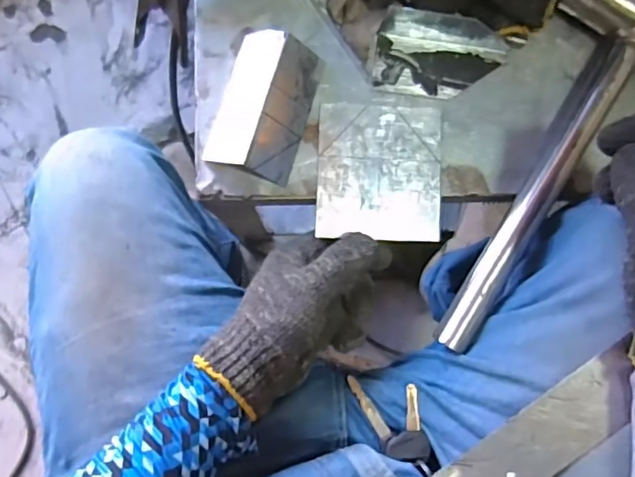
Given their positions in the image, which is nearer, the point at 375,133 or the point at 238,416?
the point at 238,416

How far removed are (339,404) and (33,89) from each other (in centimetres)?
79.1

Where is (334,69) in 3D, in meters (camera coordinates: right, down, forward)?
(0.012, -0.126, 0.422)

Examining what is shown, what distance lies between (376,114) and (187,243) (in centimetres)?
17.8

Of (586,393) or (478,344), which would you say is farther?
(478,344)

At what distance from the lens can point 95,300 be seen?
41.1 centimetres

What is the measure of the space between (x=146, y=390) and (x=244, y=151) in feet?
0.609

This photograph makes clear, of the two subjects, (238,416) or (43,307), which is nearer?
(238,416)

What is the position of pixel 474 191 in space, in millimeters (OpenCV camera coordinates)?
(118, -36, 428)

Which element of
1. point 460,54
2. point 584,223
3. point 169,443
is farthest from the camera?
point 460,54

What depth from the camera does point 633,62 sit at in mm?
411

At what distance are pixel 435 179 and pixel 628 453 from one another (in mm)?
216

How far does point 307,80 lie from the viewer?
1.374 ft

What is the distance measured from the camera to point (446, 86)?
0.431 meters

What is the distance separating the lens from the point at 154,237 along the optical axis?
0.433m

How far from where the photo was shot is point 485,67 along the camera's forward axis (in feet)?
1.425

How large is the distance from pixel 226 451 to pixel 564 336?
234 millimetres

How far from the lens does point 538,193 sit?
1.347ft

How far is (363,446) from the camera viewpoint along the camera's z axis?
40.5cm

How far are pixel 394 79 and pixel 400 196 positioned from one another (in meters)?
0.089

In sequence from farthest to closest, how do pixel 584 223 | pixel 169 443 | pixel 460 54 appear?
pixel 460 54 → pixel 584 223 → pixel 169 443

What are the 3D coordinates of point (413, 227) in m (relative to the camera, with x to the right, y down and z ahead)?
(0.071, -0.008, 0.422)

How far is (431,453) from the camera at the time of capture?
1.313 feet
